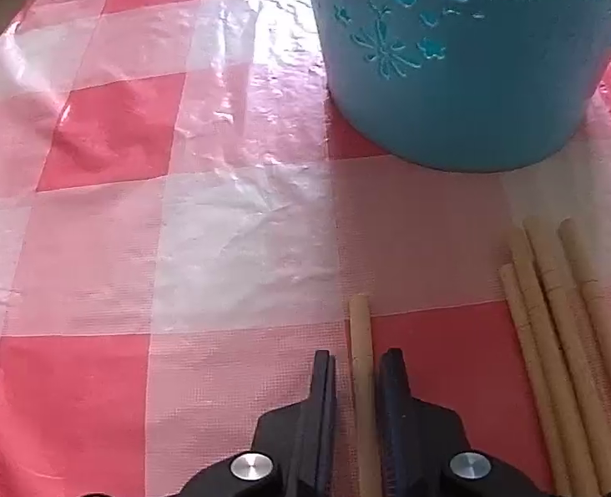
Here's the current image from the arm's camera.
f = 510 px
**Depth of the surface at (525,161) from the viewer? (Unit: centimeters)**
15.6 centimeters

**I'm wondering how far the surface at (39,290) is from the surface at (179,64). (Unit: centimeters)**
10.8 centimeters

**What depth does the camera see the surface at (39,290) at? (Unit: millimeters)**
152 millimeters

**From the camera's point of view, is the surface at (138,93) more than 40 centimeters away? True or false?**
false

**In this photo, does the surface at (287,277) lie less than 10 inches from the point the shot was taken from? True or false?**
true

